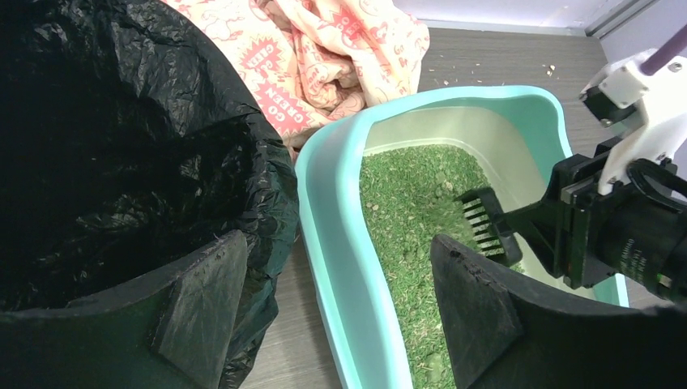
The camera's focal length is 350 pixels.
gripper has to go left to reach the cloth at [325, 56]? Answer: Yep
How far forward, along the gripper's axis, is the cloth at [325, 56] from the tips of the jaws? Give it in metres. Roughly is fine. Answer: Still 0.32 m.
